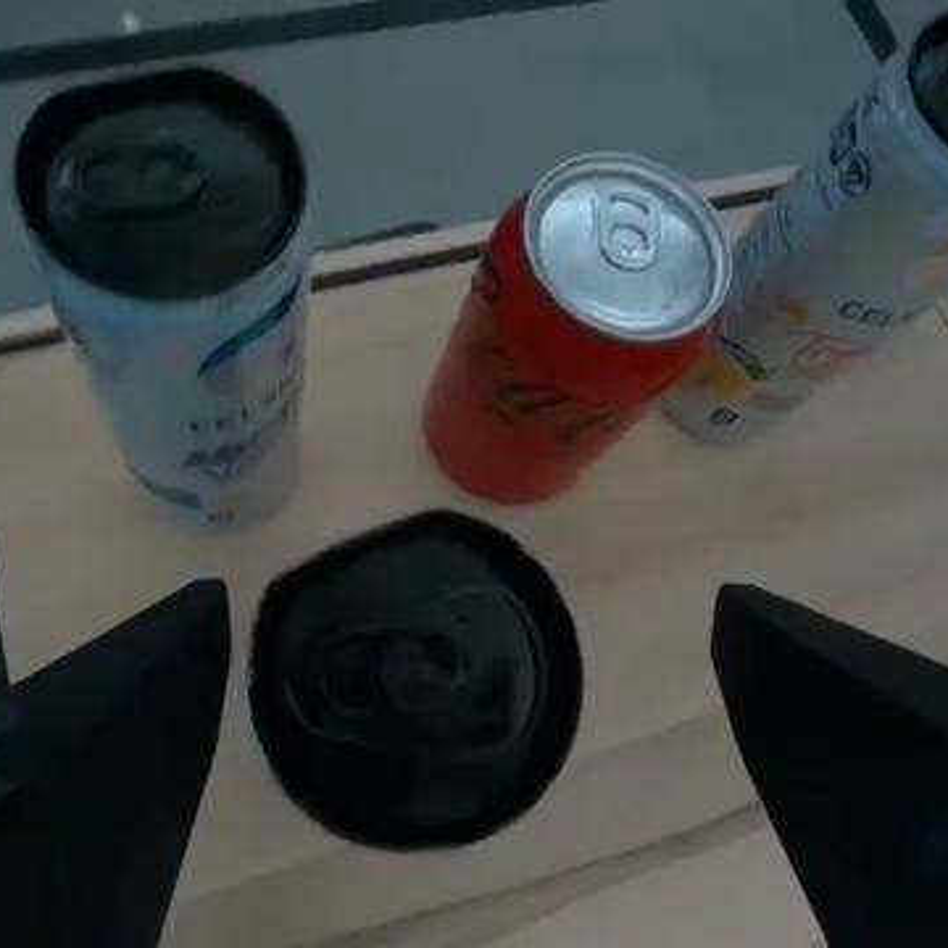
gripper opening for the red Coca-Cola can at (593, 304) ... 59 millimetres.
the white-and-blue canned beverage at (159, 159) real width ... 48 millimetres.
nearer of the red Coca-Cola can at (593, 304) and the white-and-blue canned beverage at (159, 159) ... The white-and-blue canned beverage.
